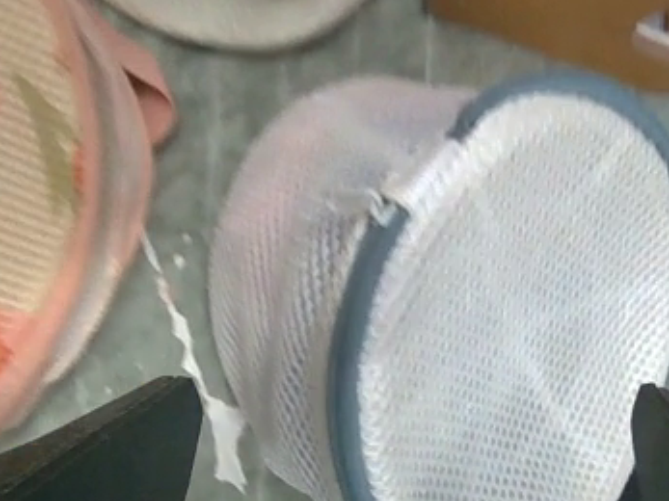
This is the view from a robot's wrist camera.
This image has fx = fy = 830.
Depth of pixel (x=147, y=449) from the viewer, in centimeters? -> Roughly 12.9 cm.
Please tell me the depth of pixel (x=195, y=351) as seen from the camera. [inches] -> Roughly 12.4 in.
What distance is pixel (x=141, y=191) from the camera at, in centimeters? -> Roughly 27.4 cm.
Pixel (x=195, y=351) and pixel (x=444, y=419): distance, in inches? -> Roughly 4.5 in.
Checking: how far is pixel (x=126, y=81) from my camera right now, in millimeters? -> Roughly 275 mm.
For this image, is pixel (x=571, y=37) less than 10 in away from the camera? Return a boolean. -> False
